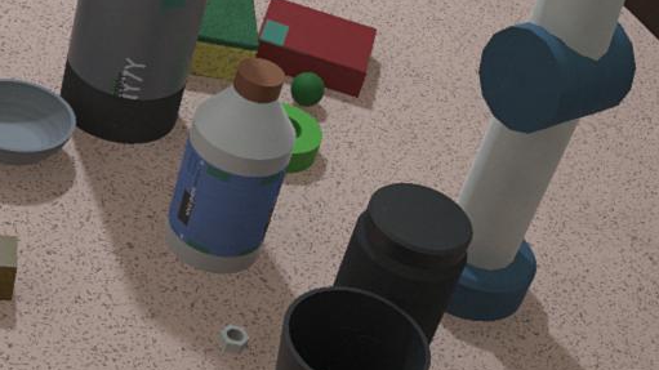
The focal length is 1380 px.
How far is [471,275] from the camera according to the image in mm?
925

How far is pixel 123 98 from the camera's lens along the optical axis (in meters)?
0.97

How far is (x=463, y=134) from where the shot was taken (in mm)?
1125

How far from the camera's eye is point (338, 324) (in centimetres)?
79.3

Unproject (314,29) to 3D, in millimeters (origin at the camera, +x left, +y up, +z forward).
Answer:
(13, 129, 1139)

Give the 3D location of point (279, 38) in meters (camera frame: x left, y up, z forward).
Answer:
(0.041, 0.118, 1.113)

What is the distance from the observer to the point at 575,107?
841 mm

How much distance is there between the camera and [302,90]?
3.529 feet

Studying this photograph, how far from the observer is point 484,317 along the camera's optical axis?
938 mm

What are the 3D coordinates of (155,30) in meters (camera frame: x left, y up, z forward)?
(0.118, 0.105, 0.936)

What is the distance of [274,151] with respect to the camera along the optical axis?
86.0 centimetres

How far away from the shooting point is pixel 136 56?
3.104 feet
